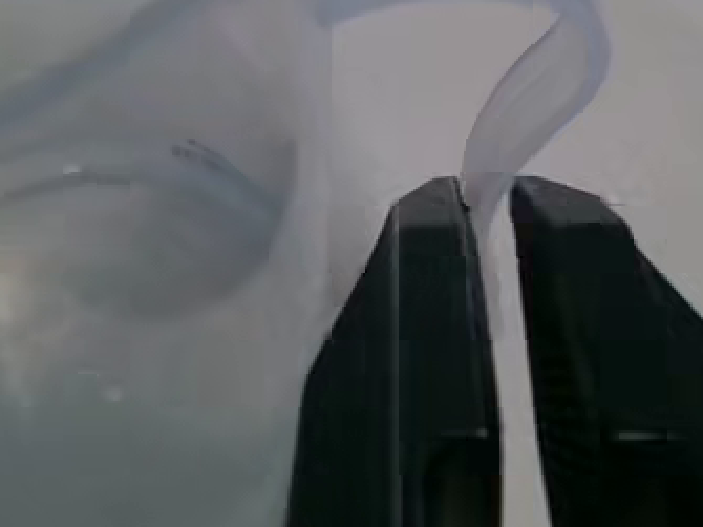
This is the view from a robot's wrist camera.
the spot at (x=628, y=175) depth (from camera) - 17.8 centimeters
the spot at (x=74, y=336) camera range - 14.9 centimeters
the spot at (x=366, y=133) distance from lens - 17.2 centimeters
camera range to the spot at (x=685, y=156) - 18.2 centimeters
the spot at (x=9, y=280) depth (from camera) - 15.4 centimeters
front-most of the spot at (x=406, y=248), the spot at (x=697, y=85) - The spot at (x=406, y=248)
3D distance between the spot at (x=697, y=85) and the spot at (x=9, y=280) - 16.0 centimeters
